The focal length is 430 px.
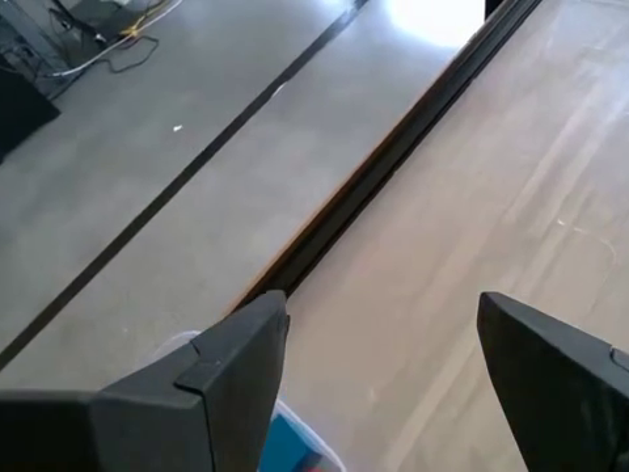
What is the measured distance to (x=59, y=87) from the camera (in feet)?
7.942

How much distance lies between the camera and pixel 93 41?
2.534 m

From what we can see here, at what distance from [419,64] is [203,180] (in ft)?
3.254

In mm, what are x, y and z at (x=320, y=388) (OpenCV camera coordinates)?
(4, 104, 288)

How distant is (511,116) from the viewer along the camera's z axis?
0.361 metres

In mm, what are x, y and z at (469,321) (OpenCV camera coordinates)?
(105, 58, 281)

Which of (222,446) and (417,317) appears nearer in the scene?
(222,446)

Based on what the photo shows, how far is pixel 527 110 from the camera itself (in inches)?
14.10

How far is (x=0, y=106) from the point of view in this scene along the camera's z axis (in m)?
2.129

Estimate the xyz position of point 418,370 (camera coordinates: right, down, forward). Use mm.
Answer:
(69, 88, 275)

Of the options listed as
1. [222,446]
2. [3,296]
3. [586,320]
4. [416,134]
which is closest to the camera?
[222,446]

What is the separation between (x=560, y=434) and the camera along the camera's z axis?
70 millimetres

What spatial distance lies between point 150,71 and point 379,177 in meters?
2.289

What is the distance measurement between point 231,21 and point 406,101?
4.137 feet

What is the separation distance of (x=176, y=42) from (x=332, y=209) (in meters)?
2.405

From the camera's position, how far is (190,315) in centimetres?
139.1

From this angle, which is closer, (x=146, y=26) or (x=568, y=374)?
(x=568, y=374)

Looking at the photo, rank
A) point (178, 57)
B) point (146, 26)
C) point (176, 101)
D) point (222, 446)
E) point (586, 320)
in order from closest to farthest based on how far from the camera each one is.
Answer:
1. point (222, 446)
2. point (586, 320)
3. point (176, 101)
4. point (178, 57)
5. point (146, 26)

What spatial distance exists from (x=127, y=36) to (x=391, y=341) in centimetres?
285.8

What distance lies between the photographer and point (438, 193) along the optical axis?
13.46 inches

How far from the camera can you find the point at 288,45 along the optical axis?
2.060 m

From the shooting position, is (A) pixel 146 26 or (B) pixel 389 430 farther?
(A) pixel 146 26

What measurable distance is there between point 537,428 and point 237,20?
2.586 metres
